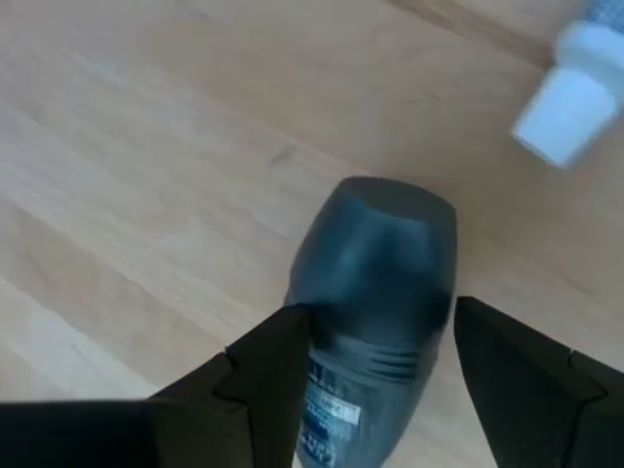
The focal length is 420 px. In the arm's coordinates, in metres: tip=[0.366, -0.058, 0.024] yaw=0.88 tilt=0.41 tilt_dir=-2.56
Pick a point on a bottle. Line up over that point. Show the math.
Bottle: pixel (369, 281)
Where the gripper would land: (380, 311)
Error right in the picture ≈ 0.000 m
Error up in the picture ≈ 0.011 m
Picture right, in the arm's axes = (cos(yaw), sin(yaw)) = (cos(0.88), sin(0.88)) = (0.637, 0.771)
Picture up, in the arm's axes = (-sin(yaw), cos(yaw)) = (-0.771, 0.637)
Move = error right · picture right + error up · picture up = 0.000 · (0.637, 0.771) + 0.011 · (-0.771, 0.637) = (-0.008, 0.007) m
Target = tip + move = (0.366, -0.058) + (-0.008, 0.007) = (0.358, -0.051) m
Distance to move = √((-0.008)² + 0.007²) = 0.011 m
Lined up before moving (within 0.02 m)? 0.011 < 0.02, so yes
